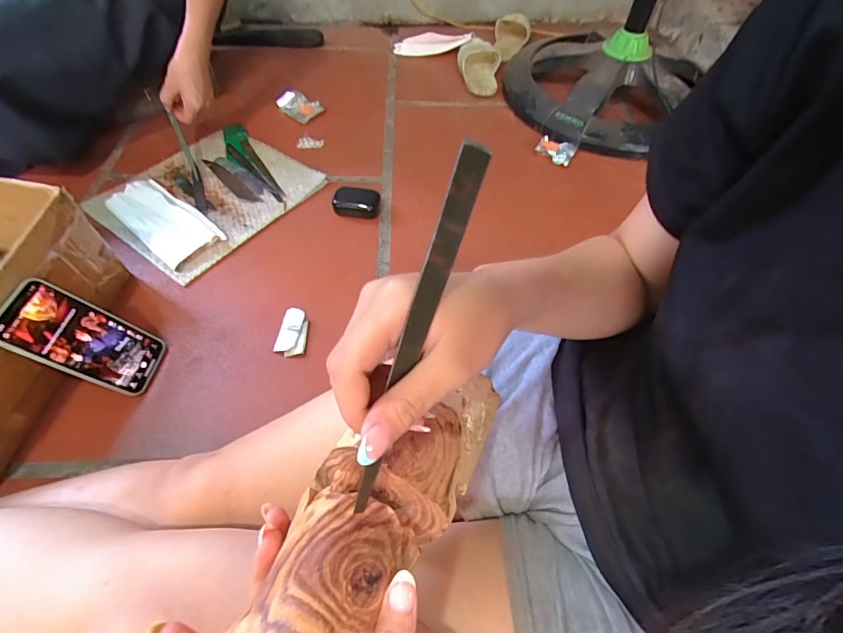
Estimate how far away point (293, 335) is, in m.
0.55
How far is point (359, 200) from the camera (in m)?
0.69
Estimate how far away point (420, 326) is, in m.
0.20
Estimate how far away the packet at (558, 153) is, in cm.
79.9
